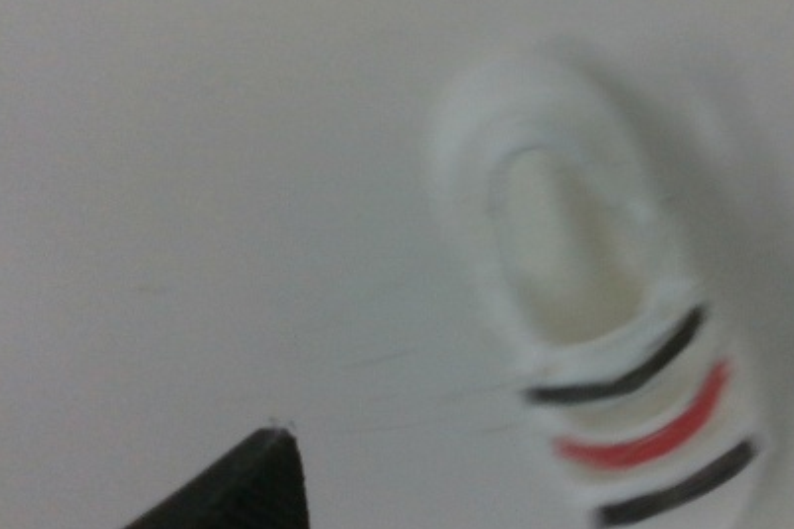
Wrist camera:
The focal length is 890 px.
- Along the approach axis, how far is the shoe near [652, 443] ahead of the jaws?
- 8.5 centimetres
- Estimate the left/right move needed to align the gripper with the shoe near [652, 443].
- 2.2 centimetres to the right
